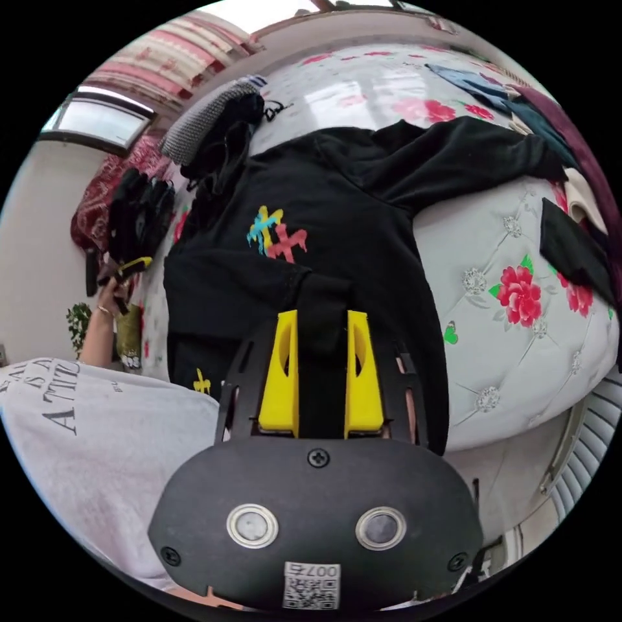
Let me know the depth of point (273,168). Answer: Looks like 340mm.
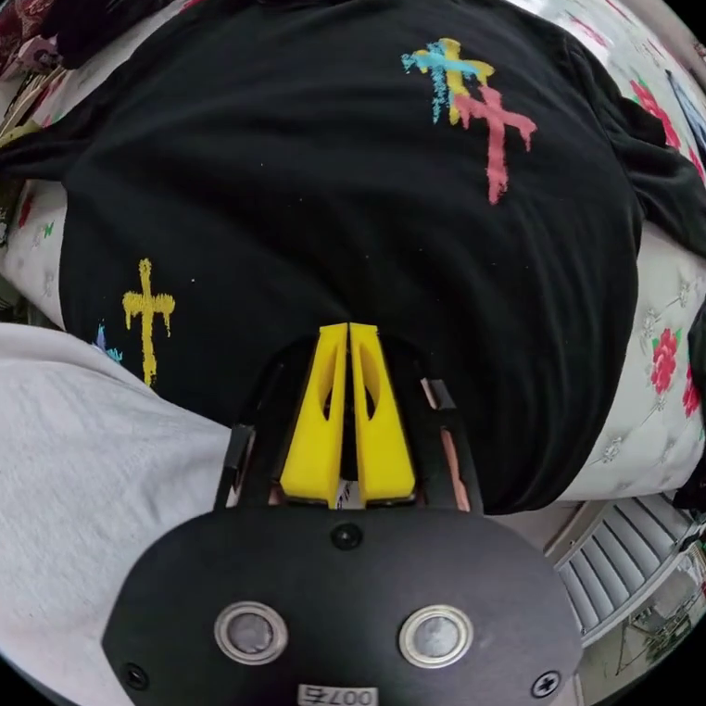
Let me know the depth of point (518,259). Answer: Looks like 174mm.
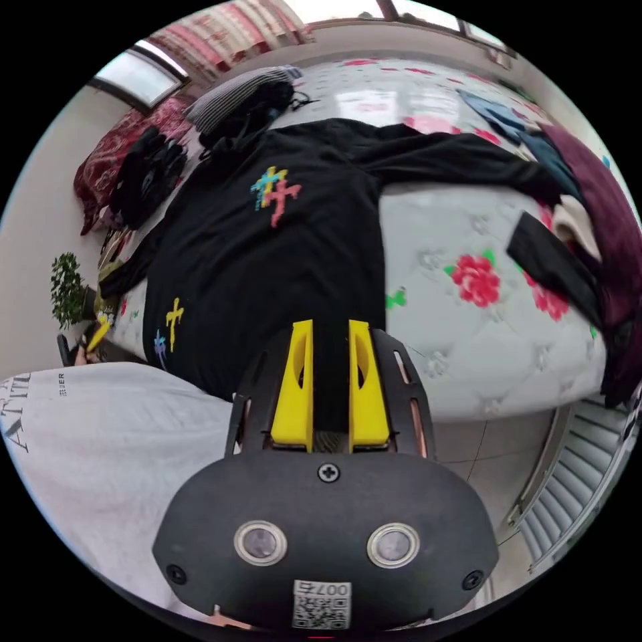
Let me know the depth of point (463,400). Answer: Looks like 219mm.
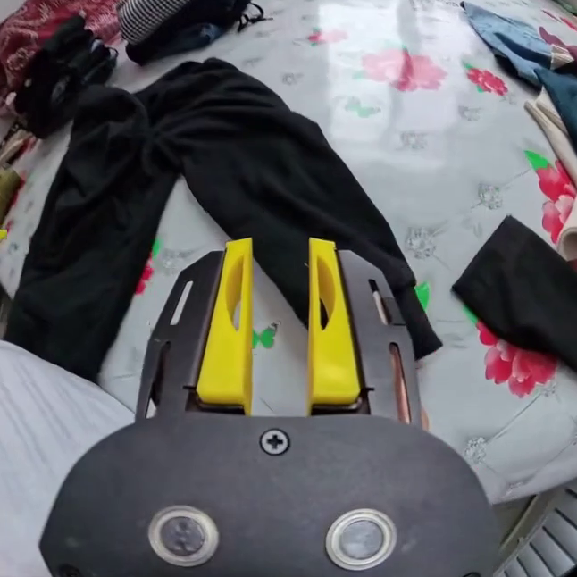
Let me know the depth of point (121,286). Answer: Looks like 320mm.
